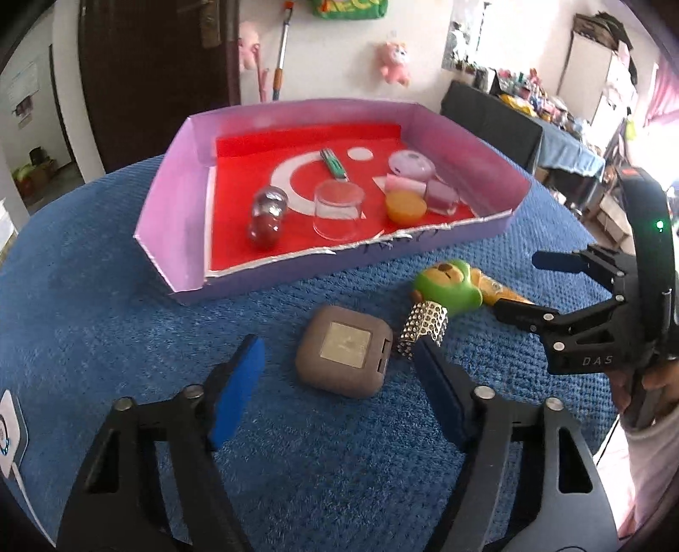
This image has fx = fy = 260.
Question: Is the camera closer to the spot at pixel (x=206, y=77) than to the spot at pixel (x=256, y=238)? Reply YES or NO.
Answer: NO

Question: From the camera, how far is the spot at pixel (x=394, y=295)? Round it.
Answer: 7 in

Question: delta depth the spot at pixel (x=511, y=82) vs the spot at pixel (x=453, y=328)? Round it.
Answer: 35 in

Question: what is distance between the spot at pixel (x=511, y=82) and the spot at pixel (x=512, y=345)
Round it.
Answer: 71 in

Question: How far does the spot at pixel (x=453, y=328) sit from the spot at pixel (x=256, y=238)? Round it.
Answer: 6 in

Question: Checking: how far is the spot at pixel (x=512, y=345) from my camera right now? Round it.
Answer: 6 in

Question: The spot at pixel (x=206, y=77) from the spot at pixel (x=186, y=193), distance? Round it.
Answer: 28 in

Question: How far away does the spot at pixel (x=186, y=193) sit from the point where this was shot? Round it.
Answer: 8 in

